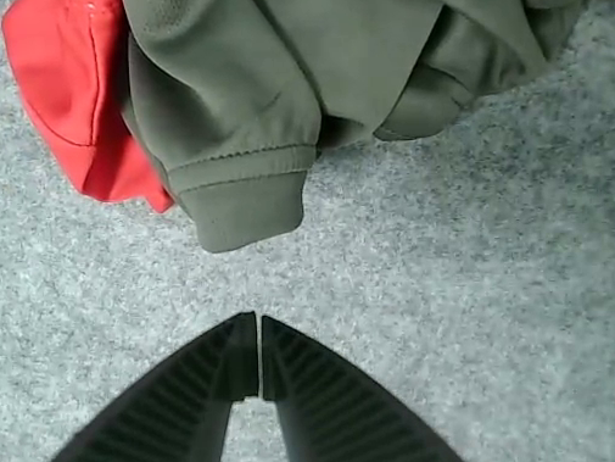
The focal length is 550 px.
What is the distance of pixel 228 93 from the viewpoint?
0.15m

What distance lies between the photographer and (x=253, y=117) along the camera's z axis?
14.7 centimetres

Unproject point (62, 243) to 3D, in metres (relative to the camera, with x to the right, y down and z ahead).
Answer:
(-0.108, 0.005, 0.240)

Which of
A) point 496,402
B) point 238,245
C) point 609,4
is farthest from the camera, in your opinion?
point 496,402

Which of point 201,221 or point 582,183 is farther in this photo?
point 582,183

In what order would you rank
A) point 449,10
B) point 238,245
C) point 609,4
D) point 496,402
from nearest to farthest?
point 238,245 < point 449,10 < point 609,4 < point 496,402

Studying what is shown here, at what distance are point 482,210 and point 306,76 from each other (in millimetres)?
98

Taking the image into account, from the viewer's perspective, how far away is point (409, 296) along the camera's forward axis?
0.743ft

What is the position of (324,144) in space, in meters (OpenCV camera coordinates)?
(0.006, -0.030, 0.190)

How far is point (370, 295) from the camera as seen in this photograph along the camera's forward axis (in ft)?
0.75

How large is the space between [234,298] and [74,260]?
0.241ft

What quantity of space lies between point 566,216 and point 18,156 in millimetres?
227

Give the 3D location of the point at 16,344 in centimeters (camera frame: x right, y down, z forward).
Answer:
(-13.4, 5.2, 24.9)

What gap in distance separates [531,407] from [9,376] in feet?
0.76

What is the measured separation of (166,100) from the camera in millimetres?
161

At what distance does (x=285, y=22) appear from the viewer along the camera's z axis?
0.16m

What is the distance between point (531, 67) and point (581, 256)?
0.08 m

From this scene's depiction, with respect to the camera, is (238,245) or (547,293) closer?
(238,245)

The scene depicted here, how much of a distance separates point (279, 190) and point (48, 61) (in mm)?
106

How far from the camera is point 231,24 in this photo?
0.15 m

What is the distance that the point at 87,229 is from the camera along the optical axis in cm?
23.8

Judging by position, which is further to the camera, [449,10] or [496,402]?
[496,402]

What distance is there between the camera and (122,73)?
0.18 metres
